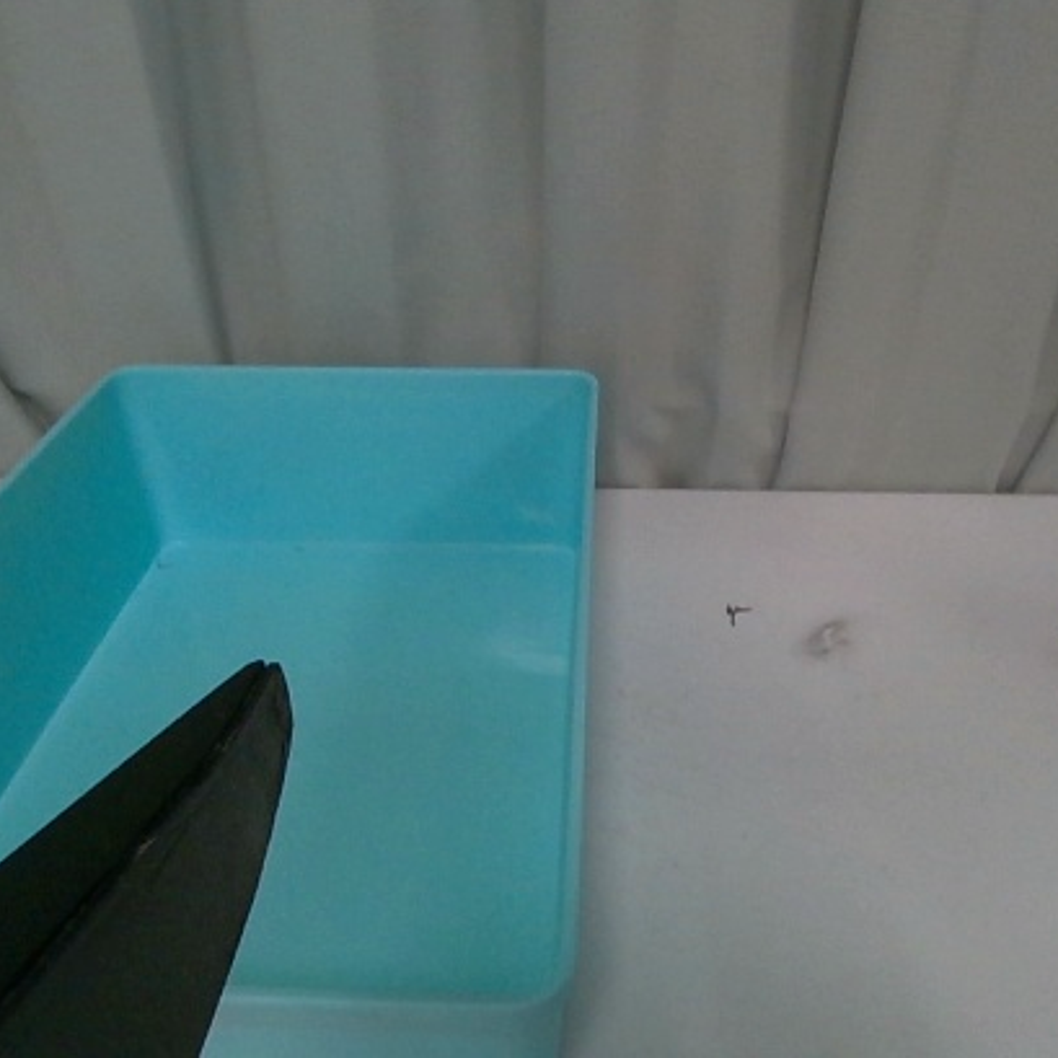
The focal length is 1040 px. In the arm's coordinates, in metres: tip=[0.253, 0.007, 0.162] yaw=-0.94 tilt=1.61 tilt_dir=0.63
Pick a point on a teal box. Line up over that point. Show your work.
Teal box: pixel (402, 761)
Spot straight below the gripper: below the picture
Offset right in the picture ≈ -0.082 m
Offset up in the picture ≈ 0.237 m
Picture right, in the arm's axes = (cos(yaw), sin(yaw)) = (cos(-0.94), sin(-0.94)) = (0.590, -0.808)
Picture up, in the arm's axes = (-sin(yaw), cos(yaw)) = (0.808, 0.590)
Move = offset right · picture right + offset up · picture up = -0.082 · (0.590, -0.808) + 0.237 · (0.808, 0.590) = (0.143, 0.206) m
New position = tip + move = (0.253, 0.007) + (0.143, 0.206) = (0.396, 0.213) m
Distance to move = √(0.143² + 0.206²) = 0.251 m
Lined up before the move (within 0.02 m)? 0.251 ≥ 0.02, so no
